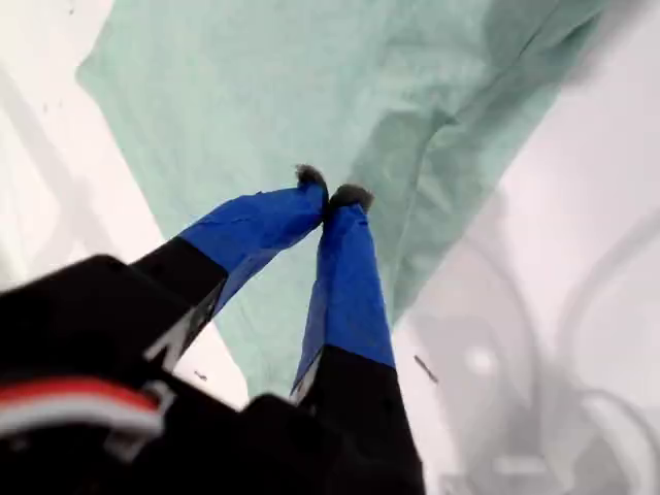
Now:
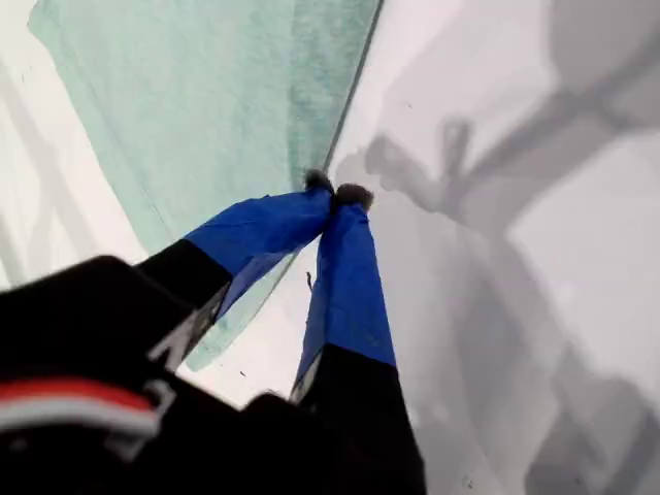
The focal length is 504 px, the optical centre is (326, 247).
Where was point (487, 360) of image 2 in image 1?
[533, 439]
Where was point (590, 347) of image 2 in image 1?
[610, 444]
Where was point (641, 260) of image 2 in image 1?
[656, 403]
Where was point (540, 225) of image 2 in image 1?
[594, 366]
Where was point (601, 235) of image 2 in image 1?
[634, 383]
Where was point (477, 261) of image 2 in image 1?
[542, 377]
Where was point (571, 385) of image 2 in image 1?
[591, 464]
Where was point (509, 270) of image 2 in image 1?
[565, 388]
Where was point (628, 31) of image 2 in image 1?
out of view
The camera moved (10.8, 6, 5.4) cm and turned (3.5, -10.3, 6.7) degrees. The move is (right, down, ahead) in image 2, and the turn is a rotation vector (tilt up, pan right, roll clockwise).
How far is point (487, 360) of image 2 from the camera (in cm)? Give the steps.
In image 1: (533, 439)
Lens distortion: small
Corrected for the turn = (533, 439) rotated by (-3.5, 10.3, -6.7) degrees = (683, 463)
Shift in x = 683 - 487 = 196 px
Pixels from centre = 683 - 326 = 357 px
Depth = (focal length * move right - pixels from centre * move ahead) / shift = (504 * 10.8 - 357 * 5.4) / 196 = (5443.2 - 1927.8) / 196 = 3515.4 / 196 = 17.9 cm
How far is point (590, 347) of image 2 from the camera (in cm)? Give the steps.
In image 1: (610, 444)
Lens distortion: small
Corrected for the turn = (610, 444) rotated by (-3.5, 10.3, -6.7) degrees = (783, 464)
Shift in x = 783 - 590 = 193 px
Pixels from centre = 783 - 326 = 457 px
Depth = (focal length * move right - pixels from centre * move ahead) / shift = (504 * 10.8 - 457 * 5.4) / 193 = (5443.2 - 2467.8) / 193 = 2975.4 / 193 = 15.4 cm
